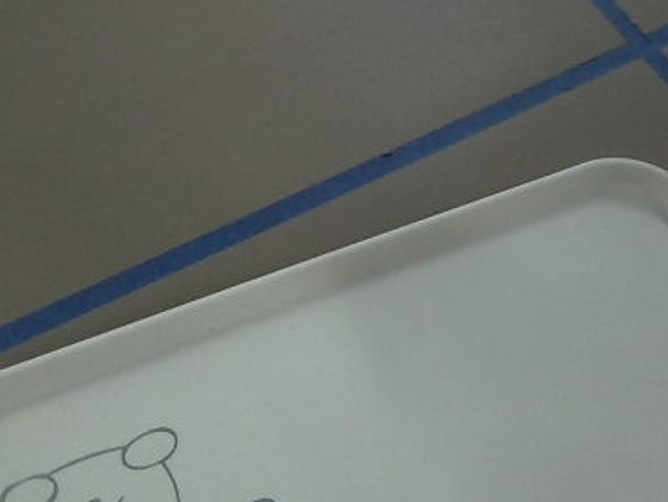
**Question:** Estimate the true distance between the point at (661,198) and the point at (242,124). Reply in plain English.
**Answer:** Looks like 17.7 centimetres.

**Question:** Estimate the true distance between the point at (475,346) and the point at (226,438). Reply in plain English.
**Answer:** Looks like 9.6 centimetres.

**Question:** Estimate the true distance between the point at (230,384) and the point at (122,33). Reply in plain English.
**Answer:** Looks like 17.5 centimetres.

